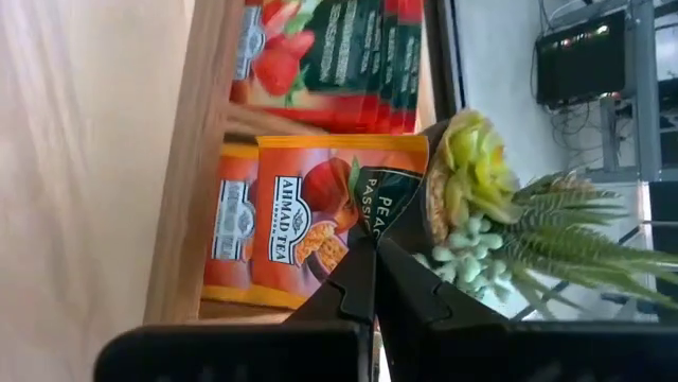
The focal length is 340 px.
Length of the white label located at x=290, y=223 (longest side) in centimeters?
3.3 cm
